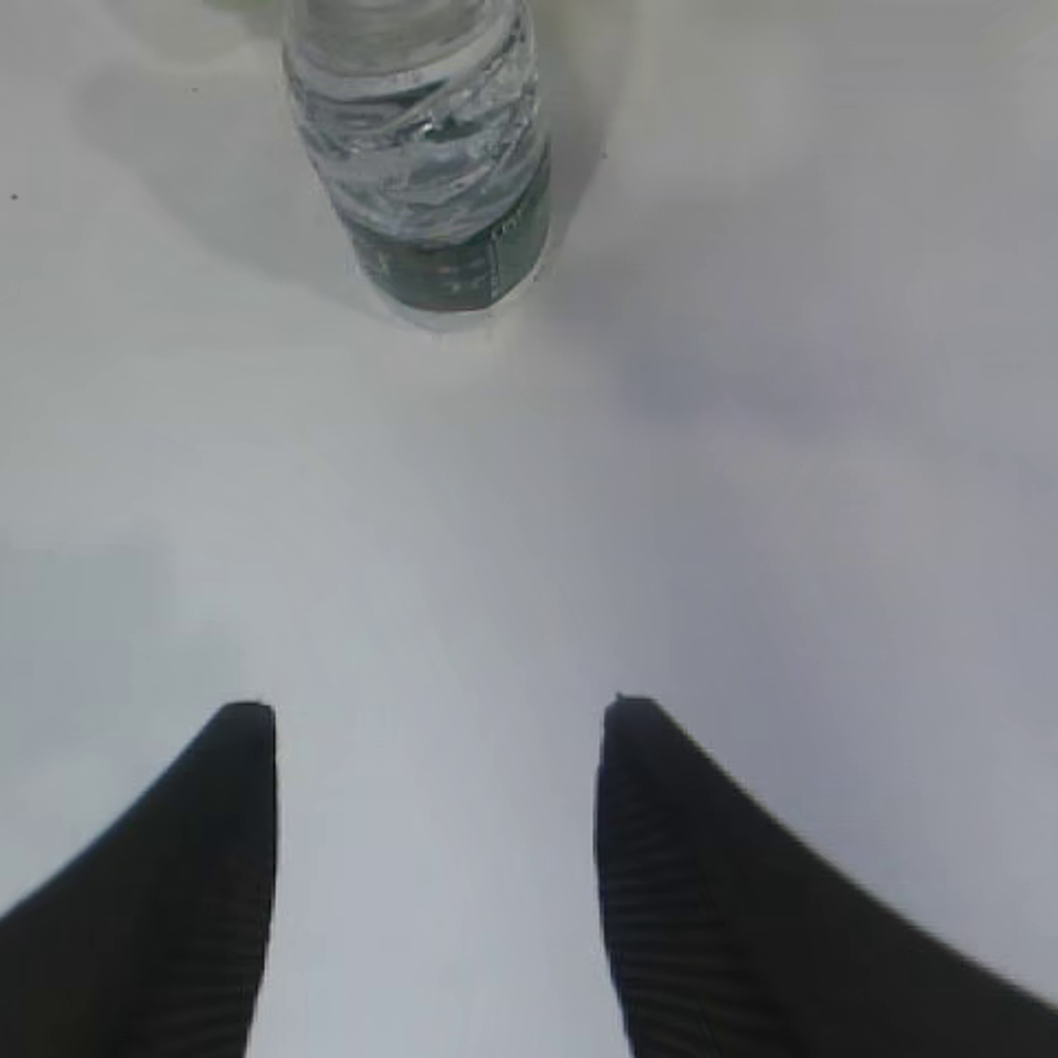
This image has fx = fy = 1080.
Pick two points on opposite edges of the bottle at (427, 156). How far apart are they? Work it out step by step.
True span ≈ 5.9 cm
Endpoints: (309, 156), (547, 156)
Span in the image = 547 − 309 = 238 px
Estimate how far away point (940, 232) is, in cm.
33.0
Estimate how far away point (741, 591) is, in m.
0.319
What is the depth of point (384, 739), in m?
0.326
